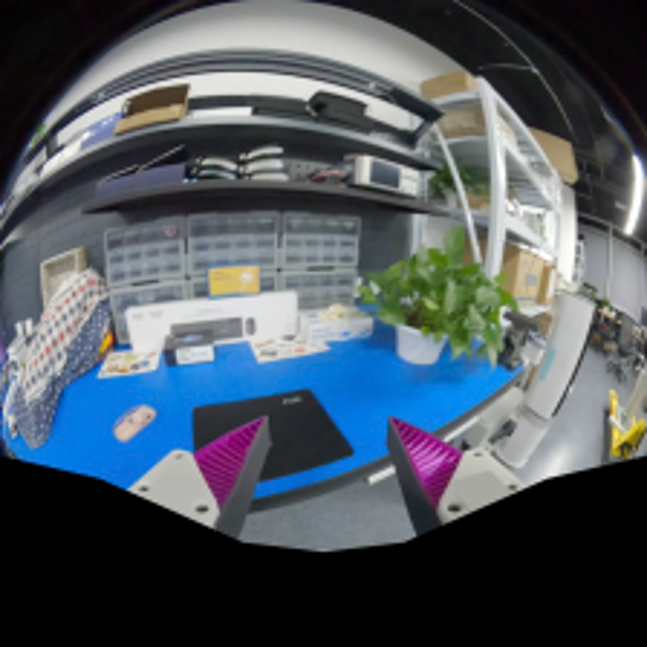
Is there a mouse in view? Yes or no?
Yes
